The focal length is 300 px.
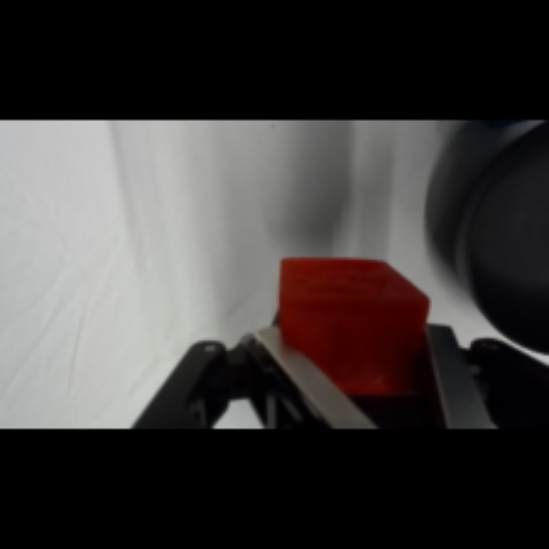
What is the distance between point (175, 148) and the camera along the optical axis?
243 mm

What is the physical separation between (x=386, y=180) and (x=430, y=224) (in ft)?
0.177

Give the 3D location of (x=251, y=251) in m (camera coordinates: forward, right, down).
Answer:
(0.264, -0.022, -0.024)

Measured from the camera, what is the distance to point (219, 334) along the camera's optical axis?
28.7 centimetres

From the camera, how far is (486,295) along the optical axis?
24.4 centimetres

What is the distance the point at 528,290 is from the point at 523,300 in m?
0.012

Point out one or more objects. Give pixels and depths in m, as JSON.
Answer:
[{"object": "red cube", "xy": [354, 324], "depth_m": 0.104}, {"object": "black bowl", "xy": [493, 234], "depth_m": 0.248}]

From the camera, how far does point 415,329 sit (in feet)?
0.341

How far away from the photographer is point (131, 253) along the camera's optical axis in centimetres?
26.9

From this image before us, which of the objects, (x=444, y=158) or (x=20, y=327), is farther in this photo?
(x=20, y=327)

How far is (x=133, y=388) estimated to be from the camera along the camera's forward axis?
30.8 centimetres

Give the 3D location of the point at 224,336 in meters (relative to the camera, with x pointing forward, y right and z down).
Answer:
(0.288, -0.050, 0.057)

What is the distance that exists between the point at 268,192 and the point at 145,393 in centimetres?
24.0

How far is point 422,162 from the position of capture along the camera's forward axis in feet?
0.781

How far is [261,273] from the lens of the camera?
0.882 ft

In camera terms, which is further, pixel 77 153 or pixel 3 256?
pixel 3 256

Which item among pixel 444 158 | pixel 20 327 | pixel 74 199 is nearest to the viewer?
pixel 444 158

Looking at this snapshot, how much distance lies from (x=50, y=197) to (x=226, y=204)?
6.12 inches
